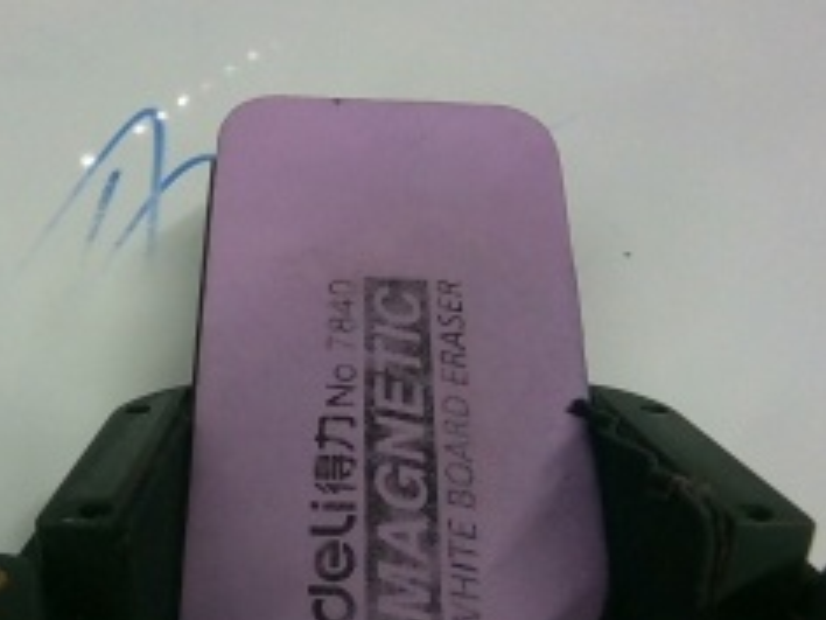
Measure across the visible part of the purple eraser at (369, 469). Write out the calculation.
Physical span ≈ 4.5 cm
Edges: (194, 469), (593, 469)
Apparent span = 593 - 194 = 399 px
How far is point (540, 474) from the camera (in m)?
0.086
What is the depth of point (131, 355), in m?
0.131
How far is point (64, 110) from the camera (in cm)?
15.3
